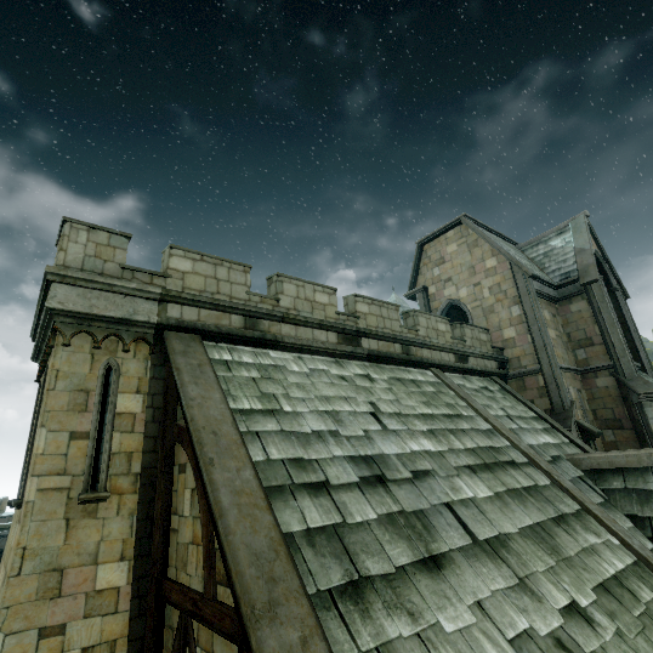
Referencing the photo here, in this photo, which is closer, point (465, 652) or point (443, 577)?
point (465, 652)

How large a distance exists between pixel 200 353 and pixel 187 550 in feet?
12.1

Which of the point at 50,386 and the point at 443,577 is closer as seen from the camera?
the point at 443,577

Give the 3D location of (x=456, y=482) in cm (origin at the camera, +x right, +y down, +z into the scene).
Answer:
(285, 340, 866)

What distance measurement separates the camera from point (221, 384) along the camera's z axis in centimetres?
804

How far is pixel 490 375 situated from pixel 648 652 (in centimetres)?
1087

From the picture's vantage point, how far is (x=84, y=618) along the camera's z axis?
645 cm

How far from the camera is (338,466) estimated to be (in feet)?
24.2

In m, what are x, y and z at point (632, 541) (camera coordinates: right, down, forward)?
(7.20, 5.05, 9.41)

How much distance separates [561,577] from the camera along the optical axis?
7.41 m

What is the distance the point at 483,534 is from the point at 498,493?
70.5 inches

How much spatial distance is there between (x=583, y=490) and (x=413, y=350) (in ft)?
20.2

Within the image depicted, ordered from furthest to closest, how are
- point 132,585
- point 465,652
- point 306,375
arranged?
point 306,375, point 132,585, point 465,652

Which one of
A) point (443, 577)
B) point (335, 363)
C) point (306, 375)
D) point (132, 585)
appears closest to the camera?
point (443, 577)

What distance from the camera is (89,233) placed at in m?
8.20

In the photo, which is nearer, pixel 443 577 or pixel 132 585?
pixel 443 577

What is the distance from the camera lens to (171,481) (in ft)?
24.3

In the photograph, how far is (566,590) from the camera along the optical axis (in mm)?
7132

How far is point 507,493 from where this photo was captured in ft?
30.1

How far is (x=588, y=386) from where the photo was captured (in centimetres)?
1769

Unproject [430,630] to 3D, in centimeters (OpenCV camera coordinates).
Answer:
(136, 399, 529)

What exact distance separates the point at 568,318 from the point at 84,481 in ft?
65.5

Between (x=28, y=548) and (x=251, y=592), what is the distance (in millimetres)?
4346
